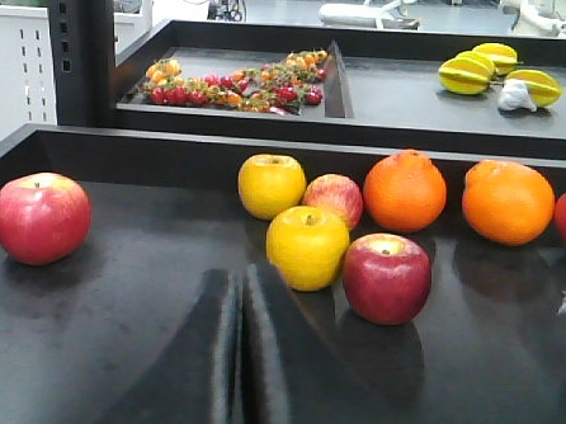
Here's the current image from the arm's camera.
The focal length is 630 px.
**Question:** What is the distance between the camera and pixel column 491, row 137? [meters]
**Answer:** 0.895 metres.

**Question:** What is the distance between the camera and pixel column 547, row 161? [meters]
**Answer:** 0.809 metres.

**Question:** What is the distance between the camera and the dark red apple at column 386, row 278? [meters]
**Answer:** 0.566 metres.

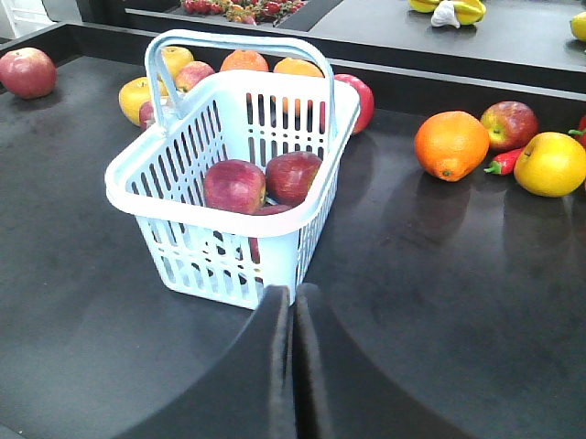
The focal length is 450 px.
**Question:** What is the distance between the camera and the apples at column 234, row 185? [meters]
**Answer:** 0.534 metres.

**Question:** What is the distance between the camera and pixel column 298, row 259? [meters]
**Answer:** 0.439 metres.

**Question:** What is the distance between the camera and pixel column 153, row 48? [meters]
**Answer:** 0.422 metres.

